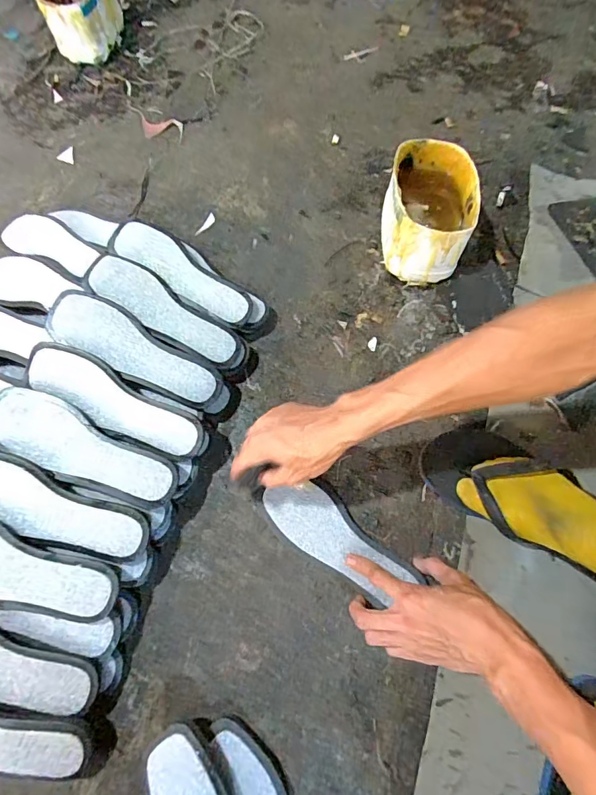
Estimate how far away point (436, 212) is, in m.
0.612
